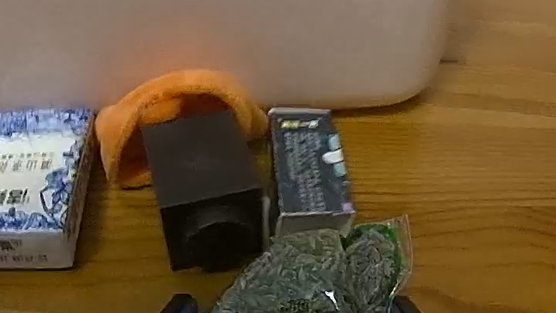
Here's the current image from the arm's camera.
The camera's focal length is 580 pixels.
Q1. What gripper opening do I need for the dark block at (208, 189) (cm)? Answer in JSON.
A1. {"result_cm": 3.1}

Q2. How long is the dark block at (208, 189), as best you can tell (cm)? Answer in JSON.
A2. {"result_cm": 5.2}

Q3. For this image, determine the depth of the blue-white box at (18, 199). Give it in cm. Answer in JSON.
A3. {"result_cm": 17.8}

